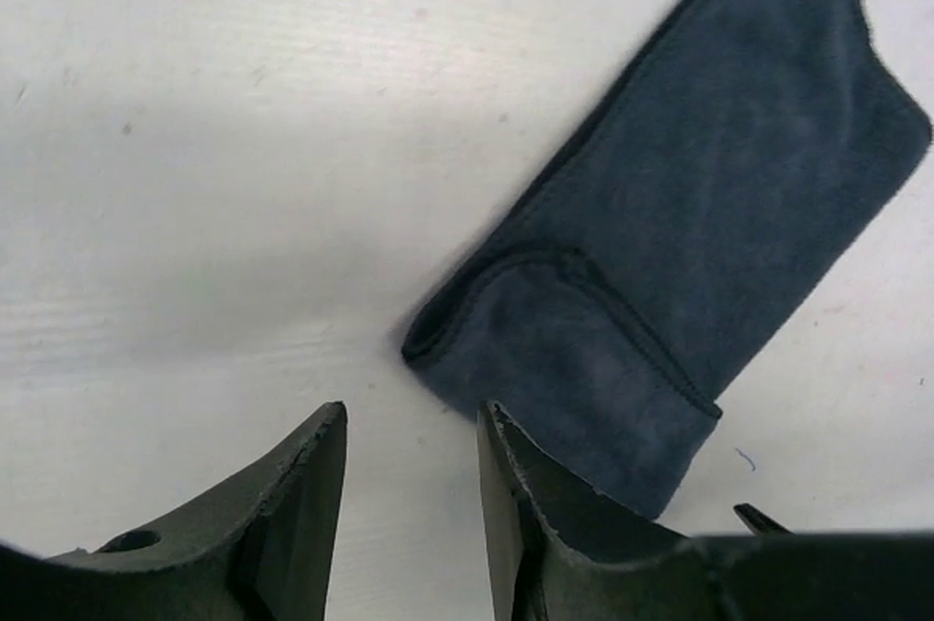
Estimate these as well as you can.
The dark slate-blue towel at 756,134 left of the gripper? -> no
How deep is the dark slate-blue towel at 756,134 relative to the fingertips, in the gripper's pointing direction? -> ~136 millimetres
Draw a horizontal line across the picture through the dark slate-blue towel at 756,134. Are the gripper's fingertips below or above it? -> below
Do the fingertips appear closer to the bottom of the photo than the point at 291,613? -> no
